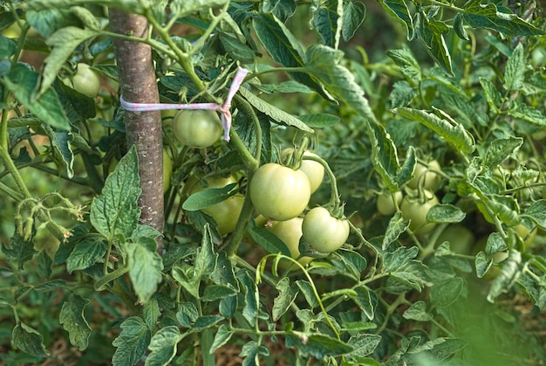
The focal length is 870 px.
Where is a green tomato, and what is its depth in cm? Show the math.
Location: (221, 208)
Opposite edges: (194, 176), (236, 223)
Size in the image = √((236 − 194)² + (223 − 176)²) = 63 px
Actual size ≈ 7.1 cm
Depth = focal length × actual size ÷ size in the image = 870 × 7.1 ÷ 63 = 98.0 cm
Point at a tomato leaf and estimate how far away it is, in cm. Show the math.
Location: (119, 200)
Opposite edges: (108, 240), (133, 146)
Size in the image = √((133 − 108)² + (240 − 146)²) = 97 px
Actual size ≈ 9.4 cm
Depth = focal length × actual size ÷ size in the image = 870 × 9.4 ÷ 97 = 84.3 cm
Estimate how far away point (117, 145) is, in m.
0.98
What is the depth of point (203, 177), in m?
0.96
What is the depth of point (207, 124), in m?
0.88
